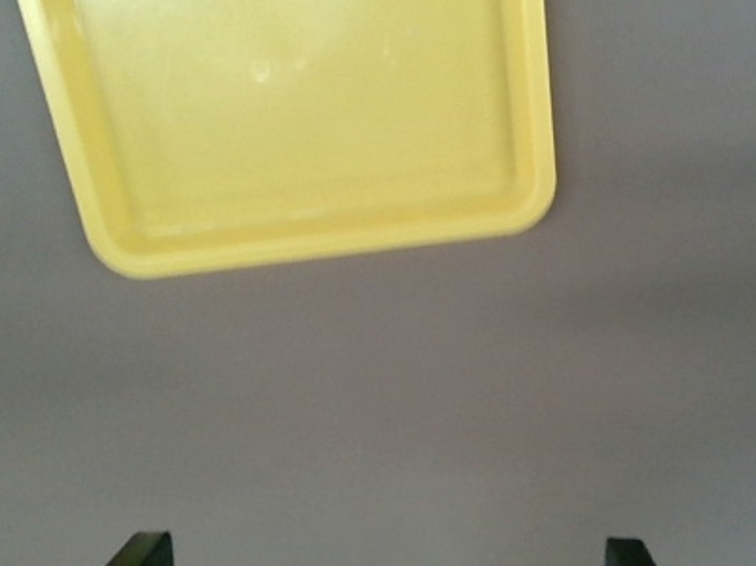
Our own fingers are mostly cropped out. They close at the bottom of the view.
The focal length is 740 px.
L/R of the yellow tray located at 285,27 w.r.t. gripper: left
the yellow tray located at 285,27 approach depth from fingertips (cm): 36.4
